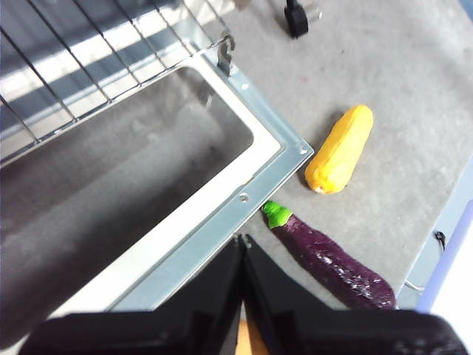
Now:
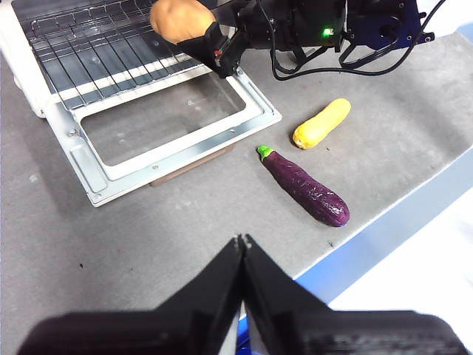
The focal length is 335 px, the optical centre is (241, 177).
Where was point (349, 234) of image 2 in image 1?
hidden
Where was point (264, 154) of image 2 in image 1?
[276, 220]
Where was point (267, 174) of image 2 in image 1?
[279, 245]
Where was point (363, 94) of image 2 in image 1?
[373, 87]
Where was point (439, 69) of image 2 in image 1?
[438, 44]
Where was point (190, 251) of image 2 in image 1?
out of view
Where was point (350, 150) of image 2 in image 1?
[369, 181]
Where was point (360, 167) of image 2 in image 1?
[382, 206]
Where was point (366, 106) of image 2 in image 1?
[378, 106]
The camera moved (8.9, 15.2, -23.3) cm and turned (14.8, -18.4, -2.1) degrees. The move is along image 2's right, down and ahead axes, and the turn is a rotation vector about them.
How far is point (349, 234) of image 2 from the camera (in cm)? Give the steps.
Same point in image 1: hidden, so can't triangulate
Estimated depth ≈ 47.8 cm
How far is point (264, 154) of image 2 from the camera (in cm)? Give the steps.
Same point in image 1: (276, 220)
Lens distortion: small
Corrected for the turn = (276, 220) rotated by (-14.8, 18.4, 2.1) degrees = (397, 327)
Disparity in y = 327 − 154 = 173 px
Pixels from centre = 327 − 177 = 150 px
Depth = (focal length × move down − pixels from centre × move ahead) ÷ disparity = (335 × 15.2 − 150 × (-23.3)) ÷ 173 = (5092 − (-3495)) ÷ 173 = 8587 ÷ 173 = 49.6 cm
